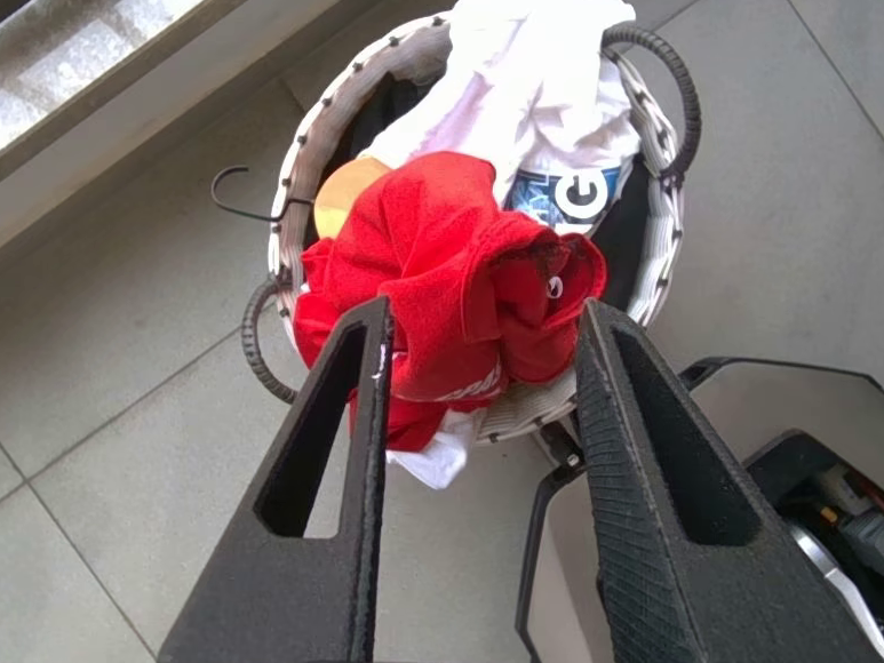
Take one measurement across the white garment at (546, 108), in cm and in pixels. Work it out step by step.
Actual size ≈ 18.2 cm
Edge pixels: (451, 51), (629, 158)
Size in pixels = sqrt((629 - 451)^2 + (158 - 51)^2) = 208 px
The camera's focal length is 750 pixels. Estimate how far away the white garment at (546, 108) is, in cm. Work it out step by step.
Distance from the camera = focal length * actual size / size in pixels = 750 * 18.2 / 208 = 65.6 cm
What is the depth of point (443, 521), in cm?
108.0
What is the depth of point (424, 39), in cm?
67.3
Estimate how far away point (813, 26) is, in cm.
99.3
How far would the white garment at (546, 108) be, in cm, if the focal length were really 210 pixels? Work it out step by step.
Distance from the camera = focal length * actual size / size in pixels = 210 * 18.2 / 208 = 18.4 cm
